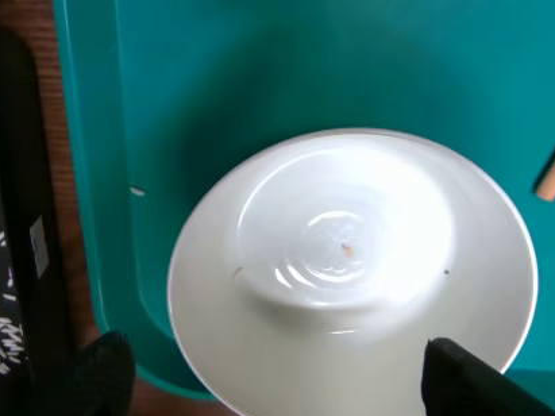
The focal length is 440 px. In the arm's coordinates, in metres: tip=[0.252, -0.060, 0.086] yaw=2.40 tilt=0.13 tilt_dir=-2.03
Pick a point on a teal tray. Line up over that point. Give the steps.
Teal tray: at (234, 52)
Going straight down, the gripper lands at: (284, 211)
Error right in the picture ≈ -0.019 m
Error up in the picture ≈ 0.061 m
Picture right, in the arm's axes = (cos(yaw), sin(yaw)) = (cos(2.40), sin(2.40)) = (-0.737, 0.675)
Picture up, in the arm's axes = (-sin(yaw), cos(yaw)) = (-0.675, -0.737)
Move = error right · picture right + error up · picture up = -0.019 · (-0.737, 0.675) + 0.061 · (-0.675, -0.737) = (-0.027, -0.058) m
Goal = tip + move = (0.252, -0.060) + (-0.027, -0.058) = (0.225, -0.118) m
Length of the move = √((-0.027)² + (-0.058)²) = 0.064 m
Lined up before moving (within 0.02 m)? 0.064 ≥ 0.02, so no
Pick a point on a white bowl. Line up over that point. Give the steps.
White bowl: at (354, 250)
Going straight down, the gripper lands at: (284, 211)
Error right in the picture ≈ 0.030 m
Error up in the picture ≈ -0.018 m
Picture right, in the arm's axes = (cos(yaw), sin(yaw)) = (cos(2.40), sin(2.40)) = (-0.737, 0.675)
Picture up, in the arm's axes = (-sin(yaw), cos(yaw)) = (-0.675, -0.737)
Move = error right · picture right + error up · picture up = 0.030 · (-0.737, 0.675) + (-0.018) · (-0.675, -0.737) = (-0.010, 0.034) m
Goal = tip + move = (0.252, -0.060) + (-0.010, 0.034) = (0.242, -0.026) m
Length of the move = √((-0.010)² + 0.034²) = 0.035 m
Lined up before moving (within 0.02 m)? 0.035 ≥ 0.02, so no
